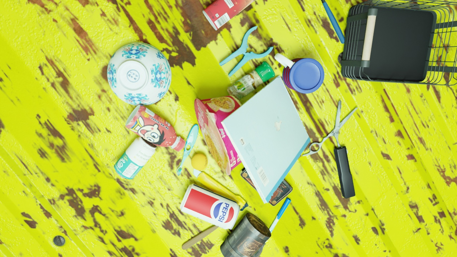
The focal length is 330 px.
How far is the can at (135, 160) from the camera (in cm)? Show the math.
Edges: (148, 141), (120, 176)
True size ≈ 10.4 cm
Size in pixels = √((148 - 120)² + (176 - 141)²) = 45 px
Distance = focal length · true size / size in pixels = 330 · 10.4 / 45 = 76.3 cm
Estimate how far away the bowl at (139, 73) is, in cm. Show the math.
Edges: (107, 74), (171, 74)
True size ≈ 14.1 cm
Size in pixels = 171 - 107 = 64 px
Distance = focal length · true size / size in pixels = 330 · 14.1 / 64 = 72.7 cm
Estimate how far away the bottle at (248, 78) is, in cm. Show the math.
Edges: (230, 94), (270, 66)
True size ≈ 11.2 cm
Size in pixels = √((270 - 230)² + (94 - 66)²) = 49 px
Distance = focal length · true size / size in pixels = 330 · 11.2 / 49 = 75.4 cm
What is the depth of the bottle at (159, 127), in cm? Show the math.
Edges: (130, 113), (182, 148)
True size ≈ 14.3 cm
Size in pixels = √((182 - 130)² + (148 - 113)²) = 63 px
Distance = focal length · true size / size in pixels = 330 · 14.3 / 63 = 74.9 cm
